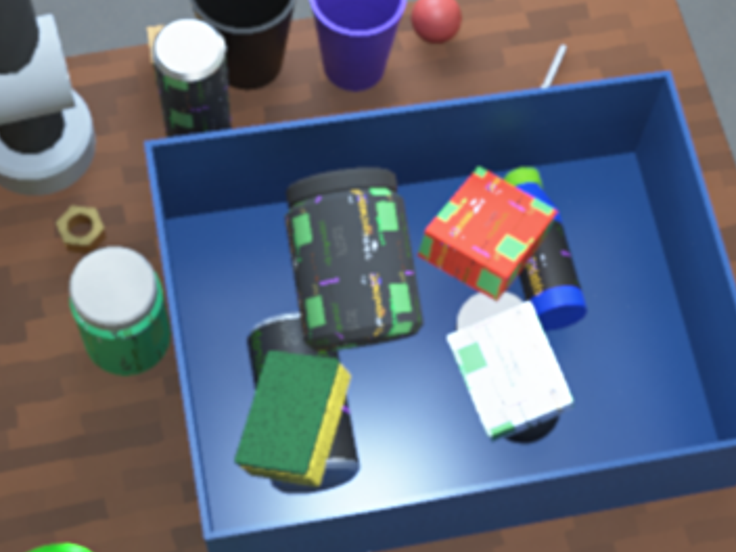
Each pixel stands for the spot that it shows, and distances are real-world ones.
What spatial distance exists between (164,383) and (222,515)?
0.12 meters

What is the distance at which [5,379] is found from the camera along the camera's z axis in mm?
1121

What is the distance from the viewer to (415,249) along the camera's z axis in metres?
1.18

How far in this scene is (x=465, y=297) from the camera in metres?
1.16

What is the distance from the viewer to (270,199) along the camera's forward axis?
1.18m

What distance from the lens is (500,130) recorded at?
1148 mm

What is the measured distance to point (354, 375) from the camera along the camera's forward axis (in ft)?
3.71

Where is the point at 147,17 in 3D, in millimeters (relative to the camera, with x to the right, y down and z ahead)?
(-300, -352, 2037)

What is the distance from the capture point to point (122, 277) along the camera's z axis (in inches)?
41.35

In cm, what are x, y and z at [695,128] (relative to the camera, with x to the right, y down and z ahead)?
(27.8, -12.5, 124.0)

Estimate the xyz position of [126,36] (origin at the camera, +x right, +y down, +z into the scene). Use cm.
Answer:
(-32.6, -32.4, 202.3)

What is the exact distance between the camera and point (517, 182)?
3.802 ft

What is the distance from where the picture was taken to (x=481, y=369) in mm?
1051
